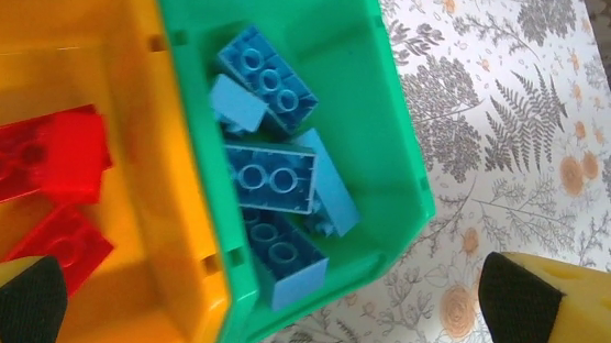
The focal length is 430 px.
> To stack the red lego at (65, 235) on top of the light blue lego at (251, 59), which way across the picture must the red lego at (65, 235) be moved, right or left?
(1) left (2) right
(2)
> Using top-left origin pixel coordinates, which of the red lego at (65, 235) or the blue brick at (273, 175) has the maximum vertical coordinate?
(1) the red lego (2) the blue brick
(1)
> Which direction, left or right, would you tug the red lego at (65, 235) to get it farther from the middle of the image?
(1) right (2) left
(2)
